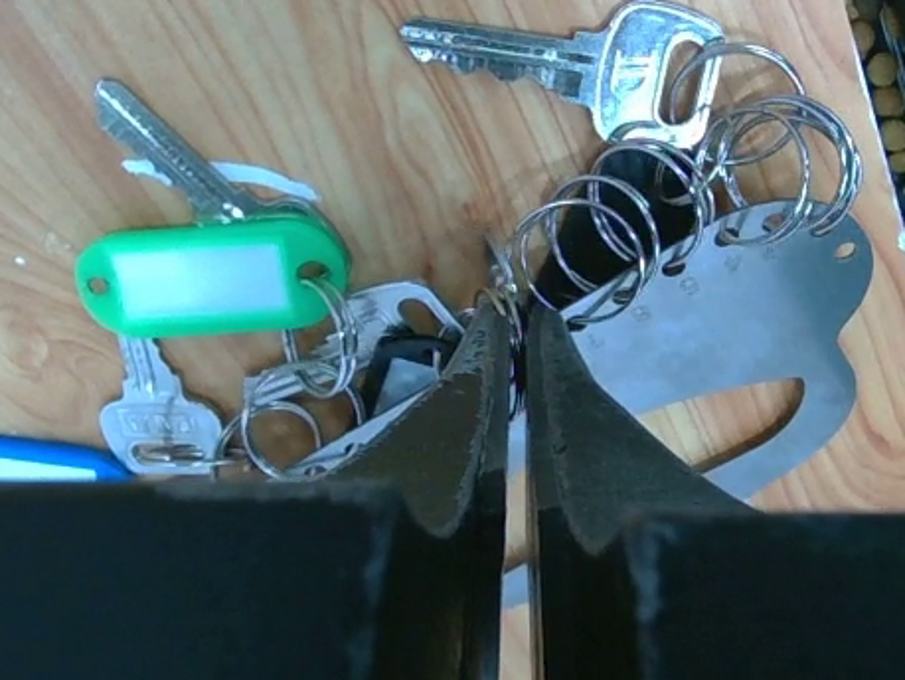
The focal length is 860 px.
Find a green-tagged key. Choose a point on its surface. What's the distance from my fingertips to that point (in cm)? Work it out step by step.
Where the fingertips would meet: at (521, 322), depth ~ 14.9 cm
Green-tagged key: at (172, 281), depth ~ 15.5 cm
Forward = object depth - fingertip depth = 15.5 - 14.9 = 0.6 cm
Right of the fingertips ~ -6.3 cm
Down from the fingertips ~ -0.7 cm
Straight-line distance = sqrt(forward**2 + right**2 + down**2) = sqrt(0.6**2 + (-6.3)**2 + (-0.7)**2) = 6.4 cm
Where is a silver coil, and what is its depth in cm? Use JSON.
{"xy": [702, 172], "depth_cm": 15.1}
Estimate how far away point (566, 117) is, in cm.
15.0
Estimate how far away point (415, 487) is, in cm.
7.5
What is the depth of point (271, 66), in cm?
14.3
